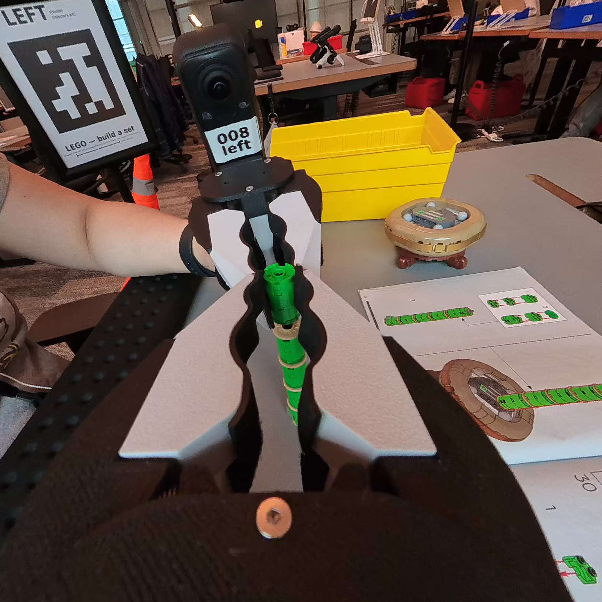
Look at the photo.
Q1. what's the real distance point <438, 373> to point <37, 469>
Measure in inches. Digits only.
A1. 12.2

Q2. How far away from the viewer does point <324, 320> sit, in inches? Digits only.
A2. 4.1

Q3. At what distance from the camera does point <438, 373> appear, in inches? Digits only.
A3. 10.0

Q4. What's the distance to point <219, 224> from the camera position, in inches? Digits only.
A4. 7.7

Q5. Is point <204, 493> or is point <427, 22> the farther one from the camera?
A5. point <427, 22>

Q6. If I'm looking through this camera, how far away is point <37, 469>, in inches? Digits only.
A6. 8.0

